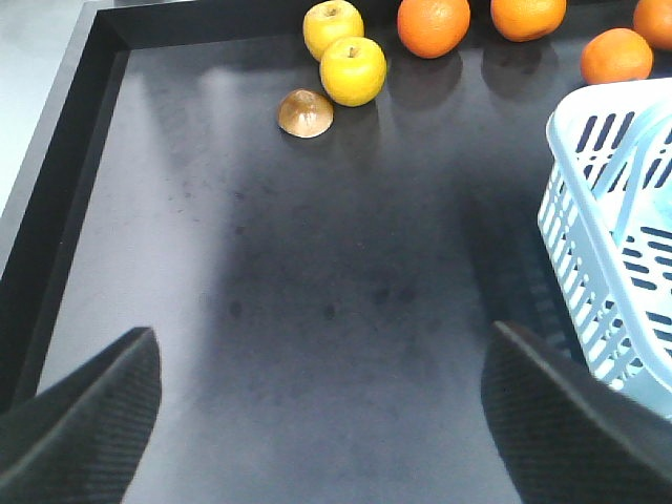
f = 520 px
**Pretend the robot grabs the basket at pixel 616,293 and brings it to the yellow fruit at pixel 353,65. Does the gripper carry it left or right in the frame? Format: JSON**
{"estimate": "left"}

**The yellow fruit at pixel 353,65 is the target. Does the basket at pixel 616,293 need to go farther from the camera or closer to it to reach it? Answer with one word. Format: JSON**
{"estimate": "farther"}

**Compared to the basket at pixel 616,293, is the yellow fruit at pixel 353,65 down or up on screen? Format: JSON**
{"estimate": "up"}

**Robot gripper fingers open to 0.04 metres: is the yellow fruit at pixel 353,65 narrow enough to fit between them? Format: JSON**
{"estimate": false}

